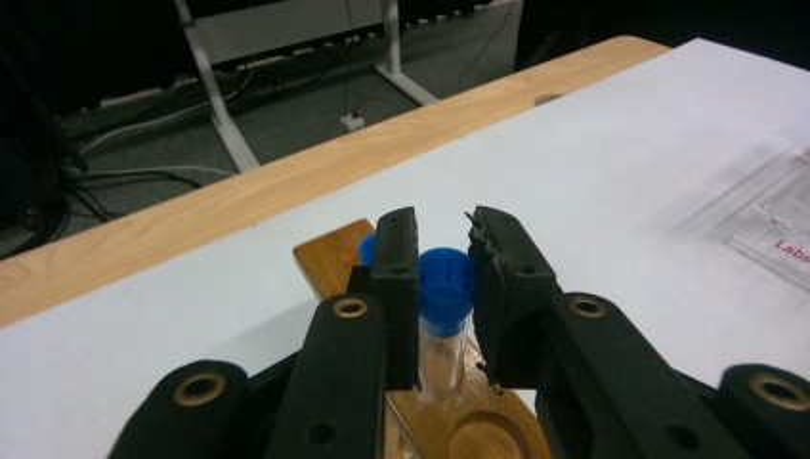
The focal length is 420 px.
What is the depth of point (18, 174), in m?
1.075
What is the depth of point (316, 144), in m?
1.516
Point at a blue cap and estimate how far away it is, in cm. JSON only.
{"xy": [446, 262], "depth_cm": 9.3}
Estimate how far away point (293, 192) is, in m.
0.367
